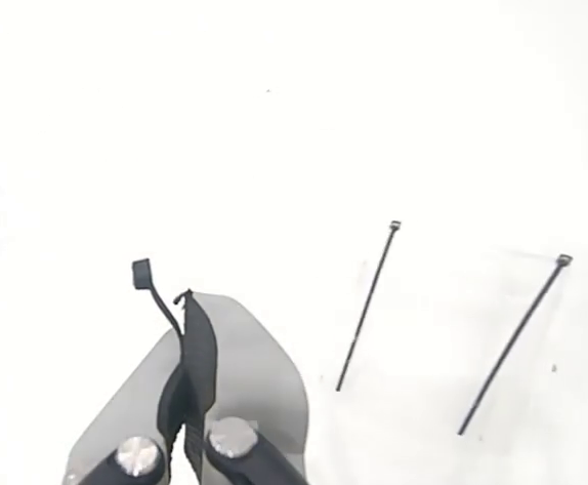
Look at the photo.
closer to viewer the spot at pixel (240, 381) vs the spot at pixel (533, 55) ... the spot at pixel (240, 381)
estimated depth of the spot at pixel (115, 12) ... 414 mm
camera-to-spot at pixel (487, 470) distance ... 238 mm
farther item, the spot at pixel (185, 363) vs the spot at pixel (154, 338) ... the spot at pixel (154, 338)
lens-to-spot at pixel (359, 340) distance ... 277 mm
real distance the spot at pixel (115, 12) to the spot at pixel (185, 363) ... 400 mm
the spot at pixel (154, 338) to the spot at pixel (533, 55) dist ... 291 mm
